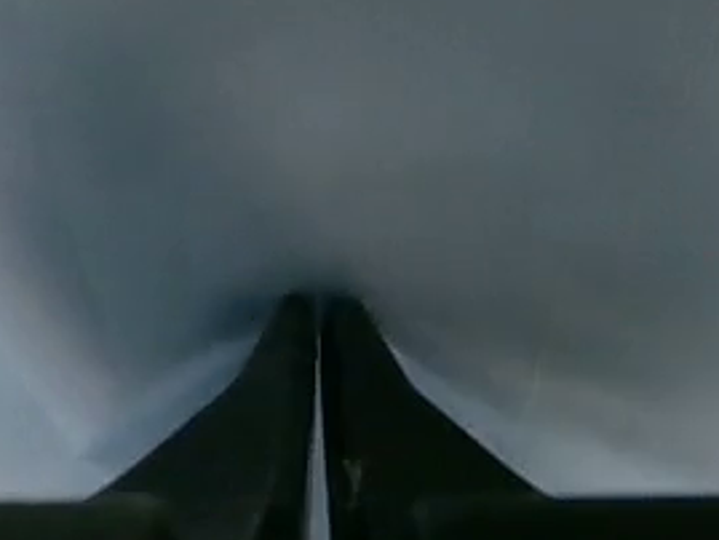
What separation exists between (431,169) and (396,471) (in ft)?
0.22

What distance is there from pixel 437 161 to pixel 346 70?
1.8 cm

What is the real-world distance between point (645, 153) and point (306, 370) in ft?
0.20

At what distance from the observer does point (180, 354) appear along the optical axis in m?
0.17

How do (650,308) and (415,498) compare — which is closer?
(415,498)

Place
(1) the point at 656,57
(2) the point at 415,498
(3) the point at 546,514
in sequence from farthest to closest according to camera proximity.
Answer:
(1) the point at 656,57 > (2) the point at 415,498 > (3) the point at 546,514

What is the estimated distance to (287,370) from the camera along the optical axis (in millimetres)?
113

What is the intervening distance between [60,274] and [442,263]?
6.0 centimetres

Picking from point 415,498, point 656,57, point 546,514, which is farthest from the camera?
point 656,57

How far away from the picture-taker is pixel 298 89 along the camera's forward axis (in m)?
0.14

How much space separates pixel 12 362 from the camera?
178 mm

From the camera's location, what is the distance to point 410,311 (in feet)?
0.53

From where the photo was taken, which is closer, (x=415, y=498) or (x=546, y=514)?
(x=546, y=514)

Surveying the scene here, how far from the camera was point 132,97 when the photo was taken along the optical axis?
0.15 meters

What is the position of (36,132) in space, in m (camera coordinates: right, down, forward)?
(-0.048, -0.020, 0.152)

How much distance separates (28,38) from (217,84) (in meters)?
0.03

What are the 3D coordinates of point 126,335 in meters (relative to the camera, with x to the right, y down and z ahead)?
(-0.038, 0.010, 0.171)

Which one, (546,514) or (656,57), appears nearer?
(546,514)

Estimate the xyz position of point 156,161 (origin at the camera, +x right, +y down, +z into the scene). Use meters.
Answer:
(-0.030, -0.016, 0.152)

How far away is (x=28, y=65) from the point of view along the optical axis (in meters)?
0.15

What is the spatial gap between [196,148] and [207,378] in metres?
0.04

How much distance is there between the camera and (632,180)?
147 millimetres

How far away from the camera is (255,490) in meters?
0.08
